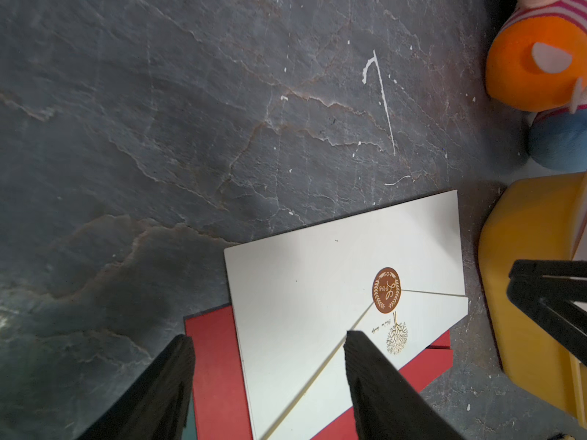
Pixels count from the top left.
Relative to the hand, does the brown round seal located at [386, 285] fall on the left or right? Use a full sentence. Measured against the claw, the brown round seal located at [386, 285] lies right.
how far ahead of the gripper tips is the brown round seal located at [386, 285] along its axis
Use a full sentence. In the gripper's forward direction, the gap from the tips to the brown round seal located at [386, 285] measures 7.8 centimetres.
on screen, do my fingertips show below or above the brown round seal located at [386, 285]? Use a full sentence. The fingertips appear below the brown round seal located at [386, 285] in the image.
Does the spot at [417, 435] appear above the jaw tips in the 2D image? No.
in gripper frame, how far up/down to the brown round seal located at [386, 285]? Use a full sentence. The gripper's vertical error to the brown round seal located at [386, 285], expressed in its own frame, is 4.1 centimetres down.
